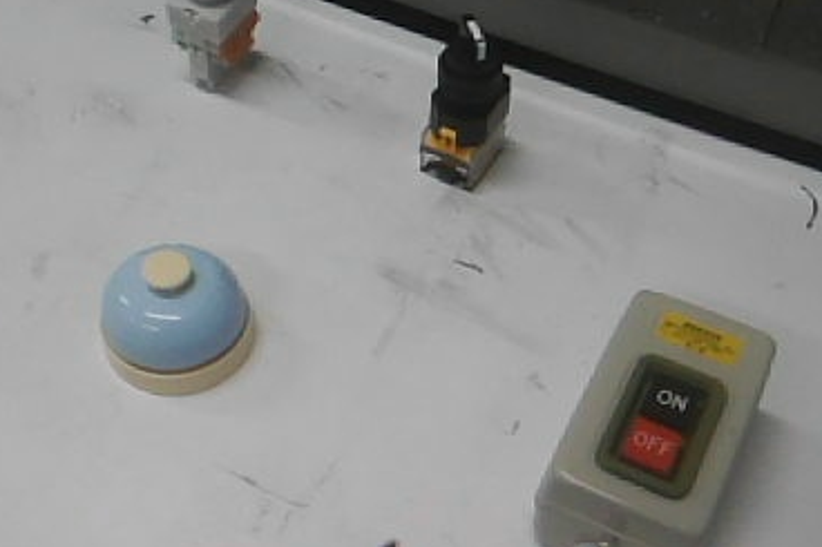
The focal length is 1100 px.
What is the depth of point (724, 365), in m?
0.394
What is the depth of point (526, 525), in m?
0.413
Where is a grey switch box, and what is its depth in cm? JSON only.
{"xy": [631, 494], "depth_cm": 36.4}
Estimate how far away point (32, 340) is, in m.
0.461
